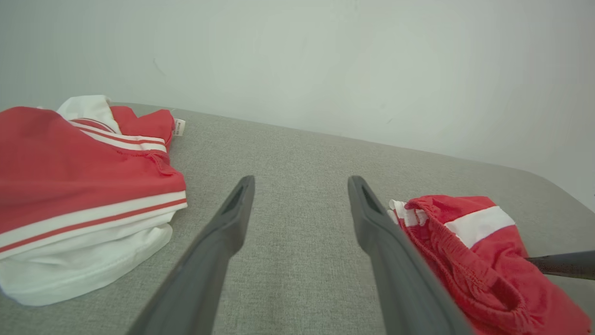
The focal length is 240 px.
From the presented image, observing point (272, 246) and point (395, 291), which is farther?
point (272, 246)

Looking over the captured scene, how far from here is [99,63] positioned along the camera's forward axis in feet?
1.616

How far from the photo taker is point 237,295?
17.5 centimetres

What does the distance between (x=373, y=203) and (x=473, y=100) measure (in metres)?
0.681

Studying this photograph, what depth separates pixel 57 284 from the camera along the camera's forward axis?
0.473ft

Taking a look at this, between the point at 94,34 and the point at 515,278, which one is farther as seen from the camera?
the point at 94,34

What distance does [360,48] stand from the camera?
0.503m

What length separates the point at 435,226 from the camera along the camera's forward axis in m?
0.228

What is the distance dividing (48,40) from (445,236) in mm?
783

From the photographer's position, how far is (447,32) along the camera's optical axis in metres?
0.493

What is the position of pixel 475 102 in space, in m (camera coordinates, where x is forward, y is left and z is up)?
(0.589, -0.459, 0.168)

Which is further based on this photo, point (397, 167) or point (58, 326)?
point (397, 167)

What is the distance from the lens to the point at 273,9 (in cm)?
45.4

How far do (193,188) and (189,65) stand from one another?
0.381 metres

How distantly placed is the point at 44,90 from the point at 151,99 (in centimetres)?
25.1

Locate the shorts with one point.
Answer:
(472, 252)

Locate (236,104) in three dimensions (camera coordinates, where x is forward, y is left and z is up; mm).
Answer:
(559, 145, 150)

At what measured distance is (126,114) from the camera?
0.274 metres
